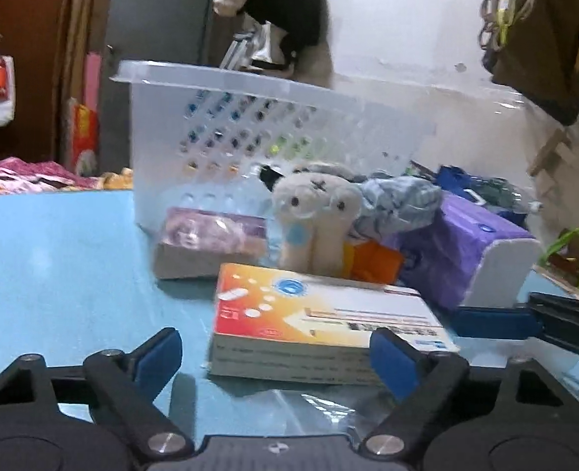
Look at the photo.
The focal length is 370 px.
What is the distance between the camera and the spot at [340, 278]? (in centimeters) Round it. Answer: 21
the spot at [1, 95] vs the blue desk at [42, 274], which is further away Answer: spot at [1, 95]
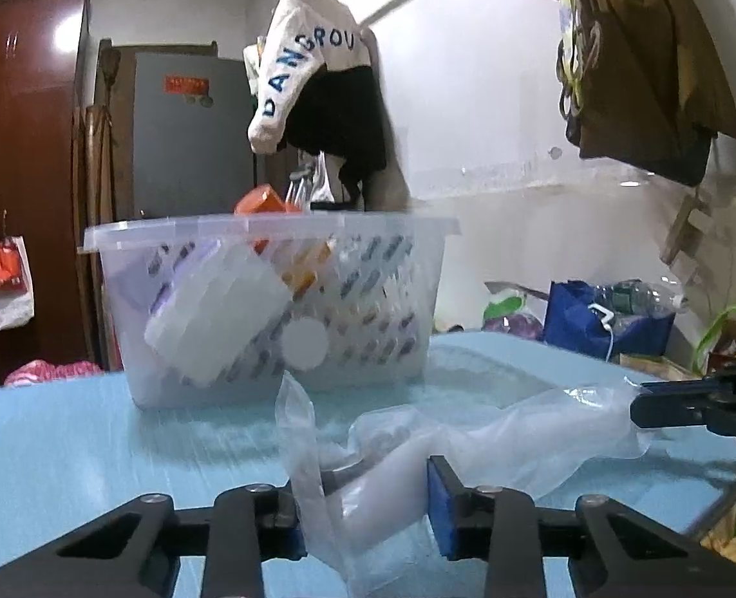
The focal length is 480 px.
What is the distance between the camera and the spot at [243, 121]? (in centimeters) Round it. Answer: 276
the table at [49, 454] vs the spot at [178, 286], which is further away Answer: spot at [178, 286]
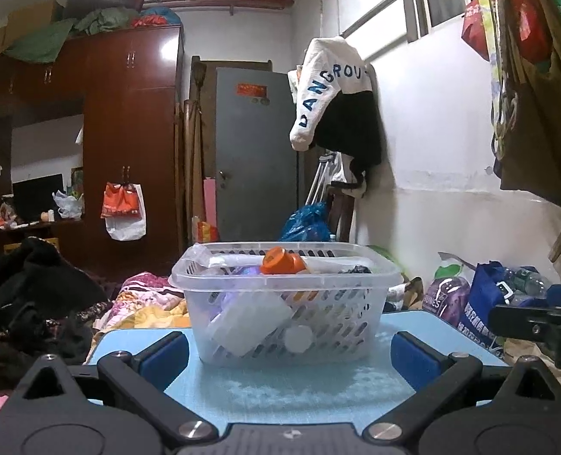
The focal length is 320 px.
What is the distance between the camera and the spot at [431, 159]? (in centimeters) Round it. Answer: 117
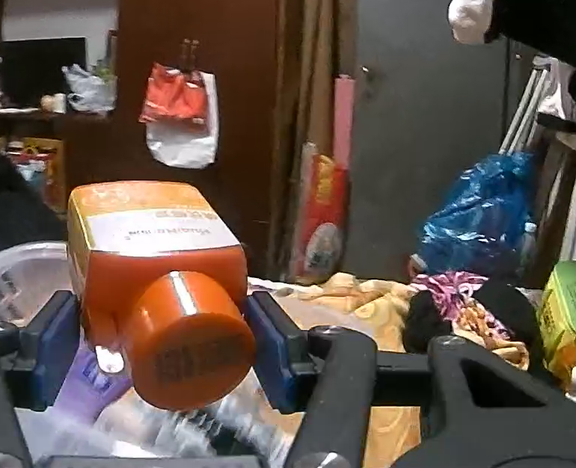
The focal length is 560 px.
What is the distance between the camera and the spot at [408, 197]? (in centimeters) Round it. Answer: 271
